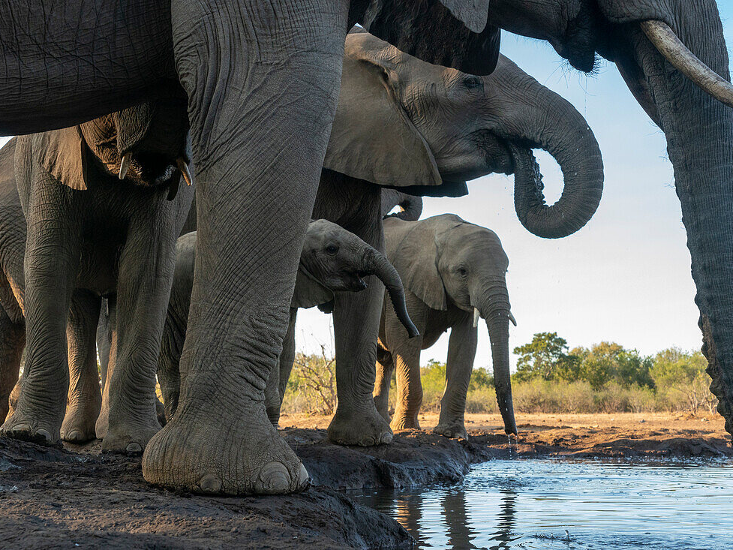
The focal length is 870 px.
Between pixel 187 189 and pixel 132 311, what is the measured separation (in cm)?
73

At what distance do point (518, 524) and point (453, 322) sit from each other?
18.2 ft

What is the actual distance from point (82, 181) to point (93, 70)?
1.19 m

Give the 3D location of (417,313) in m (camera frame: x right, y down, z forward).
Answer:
(0.53, 0.40, 9.09)

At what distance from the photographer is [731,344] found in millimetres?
2815

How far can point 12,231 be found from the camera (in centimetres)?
570

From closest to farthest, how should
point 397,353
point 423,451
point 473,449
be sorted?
point 423,451 < point 473,449 < point 397,353

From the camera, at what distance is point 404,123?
5.58 metres

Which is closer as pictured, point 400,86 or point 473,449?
point 400,86

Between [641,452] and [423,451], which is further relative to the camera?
[641,452]

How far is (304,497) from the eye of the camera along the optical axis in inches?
108

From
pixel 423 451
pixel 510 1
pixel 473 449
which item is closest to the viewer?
pixel 510 1

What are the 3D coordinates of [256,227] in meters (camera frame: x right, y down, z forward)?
(-0.35, -0.15, 2.77)

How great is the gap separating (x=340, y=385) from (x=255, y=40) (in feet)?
10.2

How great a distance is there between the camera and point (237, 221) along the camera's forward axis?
2.78 metres

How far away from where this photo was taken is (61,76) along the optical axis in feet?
9.75

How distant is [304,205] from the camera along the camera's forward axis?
2.85 meters

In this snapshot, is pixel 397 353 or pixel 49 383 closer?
pixel 49 383

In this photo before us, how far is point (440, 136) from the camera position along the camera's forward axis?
5.47m

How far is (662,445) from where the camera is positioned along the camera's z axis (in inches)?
312

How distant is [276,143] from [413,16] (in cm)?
109

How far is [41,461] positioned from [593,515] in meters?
2.29

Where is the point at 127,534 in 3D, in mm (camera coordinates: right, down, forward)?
(-546, 593, 1999)
